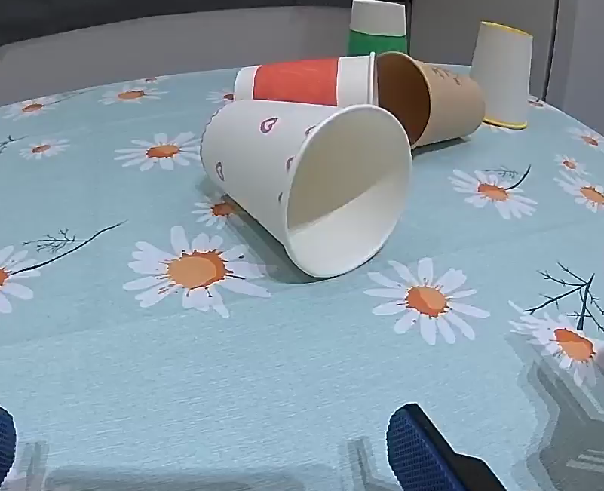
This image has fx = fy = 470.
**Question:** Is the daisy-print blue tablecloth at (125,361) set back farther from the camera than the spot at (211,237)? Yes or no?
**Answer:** No

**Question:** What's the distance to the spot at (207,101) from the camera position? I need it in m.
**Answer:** 0.399 m

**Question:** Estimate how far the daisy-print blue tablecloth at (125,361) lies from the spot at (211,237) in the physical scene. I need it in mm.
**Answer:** 85 mm

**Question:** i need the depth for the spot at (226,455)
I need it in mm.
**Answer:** 131 mm

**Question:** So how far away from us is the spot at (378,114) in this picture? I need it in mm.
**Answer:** 186 mm

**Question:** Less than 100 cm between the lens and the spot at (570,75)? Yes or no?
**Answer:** Yes

